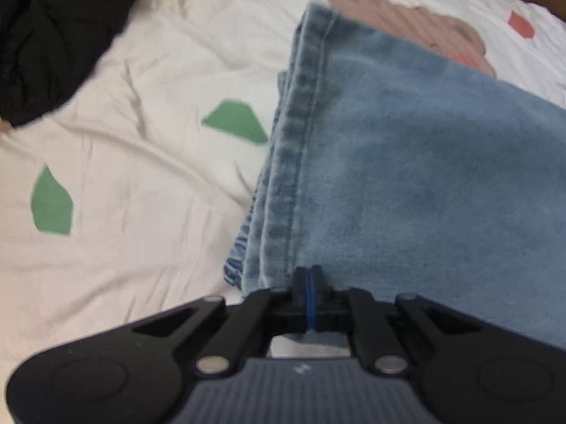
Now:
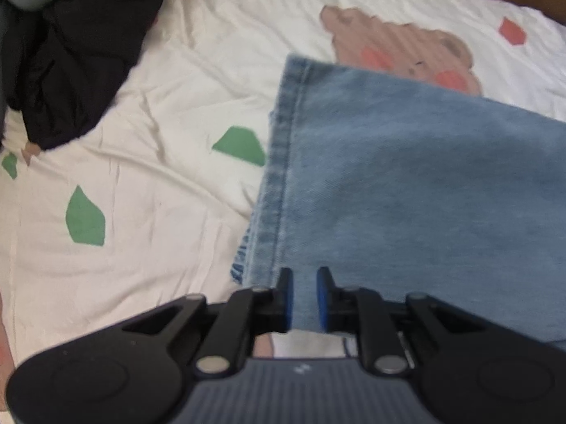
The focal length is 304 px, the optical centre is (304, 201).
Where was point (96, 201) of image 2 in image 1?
[64, 183]
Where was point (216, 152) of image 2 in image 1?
[206, 128]
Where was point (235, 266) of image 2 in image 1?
[230, 261]
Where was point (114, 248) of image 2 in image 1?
[82, 239]
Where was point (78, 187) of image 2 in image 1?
[46, 167]
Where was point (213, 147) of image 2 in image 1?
[203, 122]
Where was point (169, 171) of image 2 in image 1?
[149, 147]
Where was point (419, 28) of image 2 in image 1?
[430, 12]
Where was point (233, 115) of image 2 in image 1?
[228, 87]
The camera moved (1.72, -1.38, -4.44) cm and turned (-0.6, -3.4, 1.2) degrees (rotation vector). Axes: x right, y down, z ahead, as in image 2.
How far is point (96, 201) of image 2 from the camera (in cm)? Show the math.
Same point in image 1: (64, 183)
Lens distortion: too large to triangulate
Depth by eye ≈ 26.1 cm
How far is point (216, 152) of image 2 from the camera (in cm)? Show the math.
Same point in image 1: (206, 128)
Lens distortion: too large to triangulate
Depth by eye ≈ 28.3 cm
